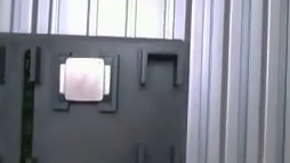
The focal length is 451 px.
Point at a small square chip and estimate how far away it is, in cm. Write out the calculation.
Pixel: (86, 79)
Opposite edges: (59, 79), (111, 79)
Apparent size = 111 - 59 = 52 px
Actual size ~ 5.0 cm
Depth = focal length * actual size / apparent size = 451 * 5.0 / 52 = 43.4 cm
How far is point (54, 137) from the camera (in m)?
0.444
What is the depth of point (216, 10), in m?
0.462
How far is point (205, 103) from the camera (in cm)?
46.0
